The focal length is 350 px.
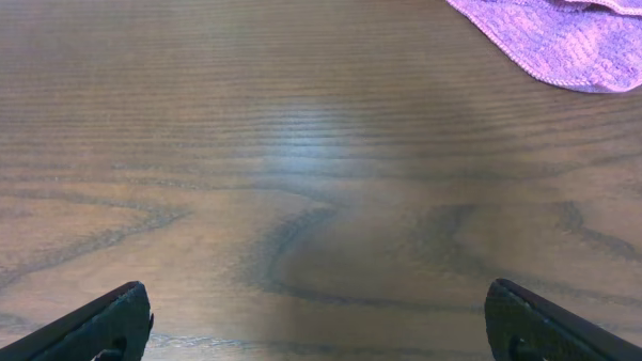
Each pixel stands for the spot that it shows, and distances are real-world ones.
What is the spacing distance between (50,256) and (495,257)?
0.232 m

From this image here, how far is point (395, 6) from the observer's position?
25.6cm

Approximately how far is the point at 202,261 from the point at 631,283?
21.8 centimetres

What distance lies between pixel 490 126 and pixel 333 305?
144 millimetres

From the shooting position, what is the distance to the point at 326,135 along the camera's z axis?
0.210 metres

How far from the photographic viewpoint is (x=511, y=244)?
0.607 ft

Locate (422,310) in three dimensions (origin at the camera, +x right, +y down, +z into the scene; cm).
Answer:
(5.0, 6.3, 17.0)

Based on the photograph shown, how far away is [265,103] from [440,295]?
0.149 metres

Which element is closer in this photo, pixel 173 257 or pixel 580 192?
pixel 173 257

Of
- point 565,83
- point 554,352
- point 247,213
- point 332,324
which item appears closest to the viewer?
point 554,352

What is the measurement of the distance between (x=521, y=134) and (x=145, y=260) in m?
0.227

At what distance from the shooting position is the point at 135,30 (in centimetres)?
24.1

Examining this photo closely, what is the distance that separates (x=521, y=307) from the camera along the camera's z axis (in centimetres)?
8.1

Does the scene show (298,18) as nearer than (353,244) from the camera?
No

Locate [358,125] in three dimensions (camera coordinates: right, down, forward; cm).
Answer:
(2.3, -3.4, 21.3)

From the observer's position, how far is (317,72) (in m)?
0.230

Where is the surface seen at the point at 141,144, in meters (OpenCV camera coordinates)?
(-0.107, -0.021, 0.204)

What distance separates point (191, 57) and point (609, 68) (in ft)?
0.920

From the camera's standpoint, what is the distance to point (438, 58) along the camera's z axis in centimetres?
23.7

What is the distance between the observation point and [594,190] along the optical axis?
0.199m

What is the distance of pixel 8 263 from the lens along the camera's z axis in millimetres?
174

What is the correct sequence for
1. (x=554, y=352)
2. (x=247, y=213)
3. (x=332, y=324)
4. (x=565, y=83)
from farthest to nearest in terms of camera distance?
(x=565, y=83), (x=247, y=213), (x=332, y=324), (x=554, y=352)

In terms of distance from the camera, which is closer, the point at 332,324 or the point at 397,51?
the point at 332,324
